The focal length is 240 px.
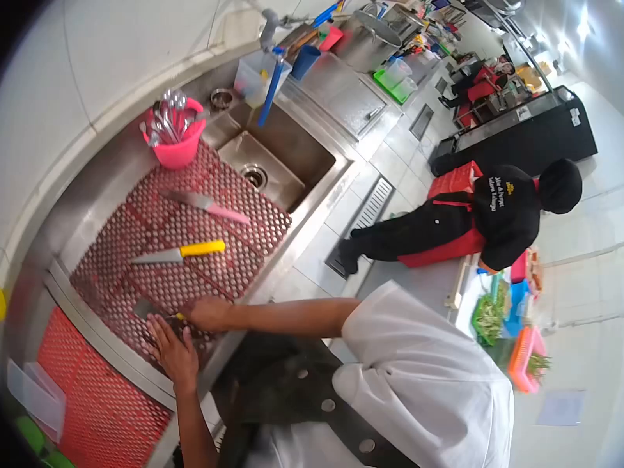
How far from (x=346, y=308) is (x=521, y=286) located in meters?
1.312

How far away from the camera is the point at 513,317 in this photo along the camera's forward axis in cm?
93.5

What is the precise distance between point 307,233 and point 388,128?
27.04 inches

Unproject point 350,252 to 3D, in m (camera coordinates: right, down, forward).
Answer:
(0.268, 0.133, 1.687)

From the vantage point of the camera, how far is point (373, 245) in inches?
56.61

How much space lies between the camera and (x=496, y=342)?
77.6 centimetres

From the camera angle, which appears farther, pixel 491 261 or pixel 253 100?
pixel 491 261

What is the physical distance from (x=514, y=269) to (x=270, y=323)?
60.36 inches

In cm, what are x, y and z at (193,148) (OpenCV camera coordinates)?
(-30.7, -21.8, 53.6)

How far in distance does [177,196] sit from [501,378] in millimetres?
718

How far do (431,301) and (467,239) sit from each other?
14.07 inches

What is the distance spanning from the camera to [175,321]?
0.513 meters

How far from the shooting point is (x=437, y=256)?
40.92 inches

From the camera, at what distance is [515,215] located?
2.151ft

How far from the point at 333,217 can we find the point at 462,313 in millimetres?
1070

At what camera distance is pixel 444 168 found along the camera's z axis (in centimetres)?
229.5

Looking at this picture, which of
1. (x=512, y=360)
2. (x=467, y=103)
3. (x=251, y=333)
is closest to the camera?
(x=251, y=333)

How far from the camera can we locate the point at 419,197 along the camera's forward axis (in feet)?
7.249

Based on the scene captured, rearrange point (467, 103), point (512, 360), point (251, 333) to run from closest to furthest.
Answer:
point (251, 333)
point (512, 360)
point (467, 103)

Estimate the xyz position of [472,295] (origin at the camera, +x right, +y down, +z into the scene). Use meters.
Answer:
(0.713, 0.279, 0.876)

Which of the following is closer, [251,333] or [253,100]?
[251,333]

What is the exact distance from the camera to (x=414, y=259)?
1.194 metres
